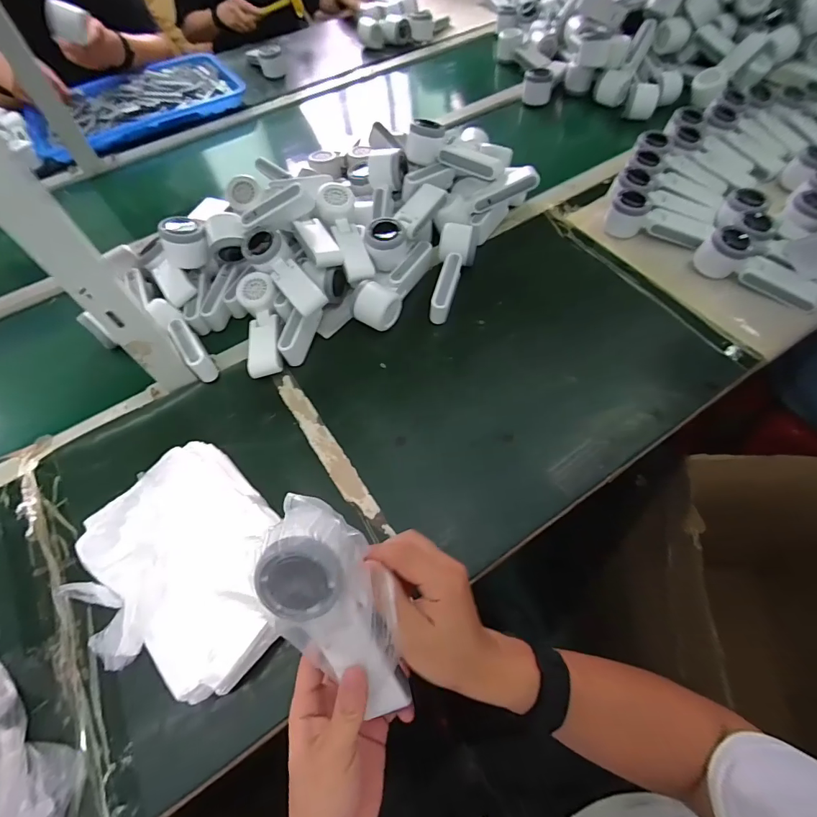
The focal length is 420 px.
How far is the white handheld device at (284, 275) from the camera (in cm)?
57.8
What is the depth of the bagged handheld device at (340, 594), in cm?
29.7
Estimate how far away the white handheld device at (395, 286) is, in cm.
61.1
